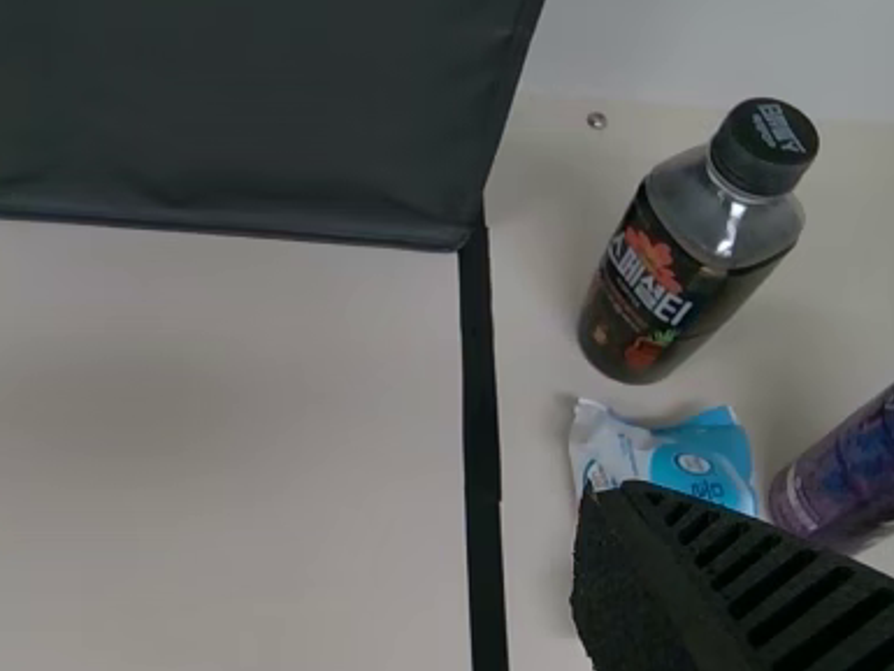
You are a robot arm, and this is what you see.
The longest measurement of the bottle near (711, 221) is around 6.4 inches.
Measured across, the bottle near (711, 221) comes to 2.8 inches.
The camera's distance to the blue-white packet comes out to 16.8 inches.
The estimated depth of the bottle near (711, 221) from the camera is 15.8 inches.
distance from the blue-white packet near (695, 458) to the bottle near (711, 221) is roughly 4.2 inches
